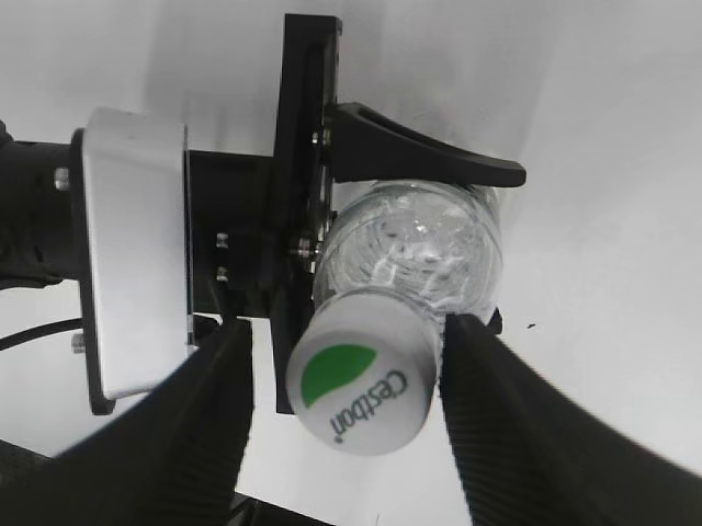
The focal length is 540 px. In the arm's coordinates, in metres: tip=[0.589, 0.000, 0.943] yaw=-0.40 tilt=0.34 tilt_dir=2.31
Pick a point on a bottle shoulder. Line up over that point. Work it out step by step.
Bottle shoulder: pixel (411, 248)
Where the gripper would land: (348, 355)
Error right in the image ~ 0.005 m
Error up in the image ~ 0.011 m
Image right, in the arm's axes = (cos(yaw), sin(yaw)) = (cos(-0.40), sin(-0.40)) = (0.921, -0.389)
Image up, in the arm's axes = (-sin(yaw), cos(yaw)) = (0.389, 0.921)
Move = error right * image right + error up * image up = 0.005 * (0.921, -0.389) + 0.011 * (0.389, 0.921) = (0.009, 0.008) m
New position = tip + move = (0.589, 0.000) + (0.009, 0.008) = (0.598, 0.008) m
Distance to move = sqrt(0.009**2 + 0.008**2) = 0.012 m
Lined up before the move (within 0.02 m)? 0.012 < 0.02, so yes
